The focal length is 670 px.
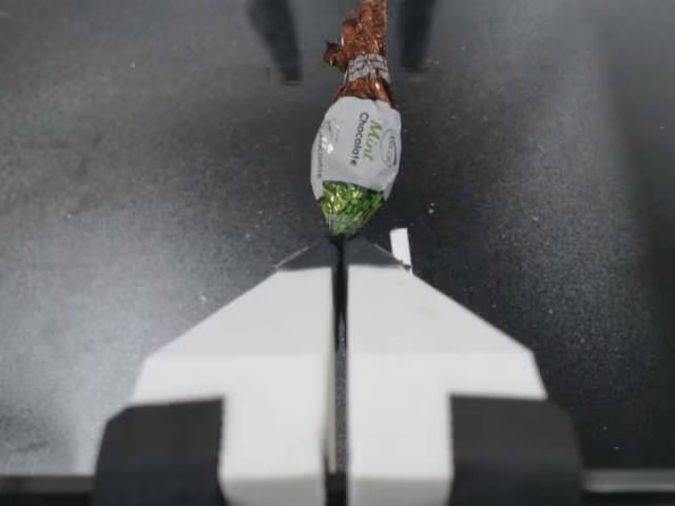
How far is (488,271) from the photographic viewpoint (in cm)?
35.6

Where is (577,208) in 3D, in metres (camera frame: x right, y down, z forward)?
(0.131, -0.029, 0.362)

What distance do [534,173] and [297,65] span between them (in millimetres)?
159

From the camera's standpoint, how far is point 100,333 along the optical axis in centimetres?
37.1

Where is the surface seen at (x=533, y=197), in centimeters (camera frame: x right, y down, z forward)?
(10.9, -3.6, 36.7)

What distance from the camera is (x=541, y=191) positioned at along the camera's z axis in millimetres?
368

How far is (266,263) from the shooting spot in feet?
1.23

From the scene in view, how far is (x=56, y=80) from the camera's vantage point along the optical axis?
17.27 inches

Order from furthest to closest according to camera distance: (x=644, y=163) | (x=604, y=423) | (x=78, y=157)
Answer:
(x=78, y=157) → (x=644, y=163) → (x=604, y=423)

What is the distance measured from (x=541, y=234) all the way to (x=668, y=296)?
69 millimetres

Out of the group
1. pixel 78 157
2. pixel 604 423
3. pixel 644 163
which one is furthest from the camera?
pixel 78 157

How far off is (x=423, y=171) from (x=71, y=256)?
0.21 meters

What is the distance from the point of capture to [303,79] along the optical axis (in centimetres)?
41.4

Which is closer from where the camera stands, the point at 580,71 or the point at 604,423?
the point at 604,423

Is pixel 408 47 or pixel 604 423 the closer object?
pixel 604 423

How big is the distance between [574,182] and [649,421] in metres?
0.13

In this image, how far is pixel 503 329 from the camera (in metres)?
0.34

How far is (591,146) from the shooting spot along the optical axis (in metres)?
0.37

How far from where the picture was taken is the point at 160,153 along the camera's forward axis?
1.338 feet

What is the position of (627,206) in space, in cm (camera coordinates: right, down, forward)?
(15.7, -3.0, 35.9)

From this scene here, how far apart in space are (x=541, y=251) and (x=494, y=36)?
143 mm

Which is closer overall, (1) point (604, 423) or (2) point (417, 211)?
(1) point (604, 423)

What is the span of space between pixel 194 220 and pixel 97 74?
0.432 feet
